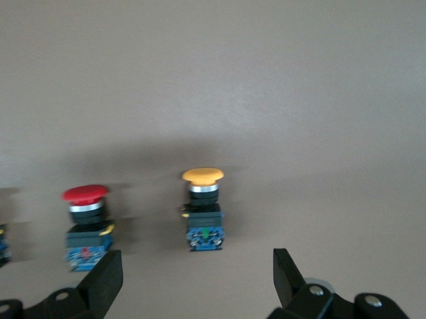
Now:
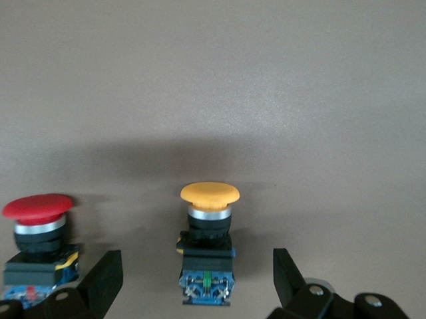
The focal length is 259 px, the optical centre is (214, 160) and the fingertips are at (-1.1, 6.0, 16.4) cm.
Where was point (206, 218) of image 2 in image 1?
[201, 191]
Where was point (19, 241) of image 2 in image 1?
[74, 217]
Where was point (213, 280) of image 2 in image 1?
[210, 233]
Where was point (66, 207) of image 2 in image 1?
[102, 193]
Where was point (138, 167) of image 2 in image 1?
[150, 161]
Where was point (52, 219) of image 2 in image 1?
[94, 201]
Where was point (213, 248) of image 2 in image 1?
[207, 211]
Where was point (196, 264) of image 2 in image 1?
[197, 223]
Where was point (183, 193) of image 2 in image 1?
[184, 175]
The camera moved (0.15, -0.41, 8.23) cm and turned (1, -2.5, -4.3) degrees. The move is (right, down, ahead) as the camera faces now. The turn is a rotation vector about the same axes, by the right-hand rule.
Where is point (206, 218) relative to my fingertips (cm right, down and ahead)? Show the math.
In image 1: (201, 191)
Lens distortion: small
With the camera's turn undone = (201, 191) rotated by (-1, 2.5, 4.3) degrees = (210, 195)
Disparity in y = 195 - 218 = -23 px
Pixels from centre = 195 - 160 = 35 px
Depth = (focal length * move down - pixels from centre * move ahead) / disparity = (259 * (-0.41) - 35 * 8.23) / (-23) = (-106.19 - 288.05) / (-23) = -394.24 / (-23) = 17.1 cm
Right of the camera = (x - centre x) * depth / focal length = (206 - 214) * 17.1 / 259 = -0.5 cm
Down from the camera = (y - centre y) * depth / focal length = (218 - 160) * 17.1 / 259 = 3.8 cm
From the fingertips = (right, down, depth) - fingertips = (-0.5, 3.8, 17.1) - (-1.1, 6.0, 16.4) = (0.6, -2.2, 0.7) cm
Is that point where the fingertips would close? no
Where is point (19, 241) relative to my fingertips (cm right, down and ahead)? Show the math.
In image 1: (74, 217)
Lens distortion: small
With the camera's turn undone = (74, 217) rotated by (-1, 2.5, 4.3) degrees = (84, 210)
Disparity in x = 84 - 19 = 65 px
Pixels from centre = 84 - 214 = -130 px
Depth = (focal length * move right - pixels from centre * move ahead) / disparity = (259 * 0.15 - (-130) * 8.23) / 65 = (38.85 - (-1069.9)) / 65 = 1108.75 / 65 = 17.1 cm
Right of the camera ~ -13.1 cm
Down from the camera ~ 5.4 cm
From the fingertips = (right, down, depth) - fingertips = (-13.1, 5.4, 17.1) - (-1.1, 6.0, 16.4) = (-12.0, -0.6, 0.7) cm
Is that point where the fingertips would close? no
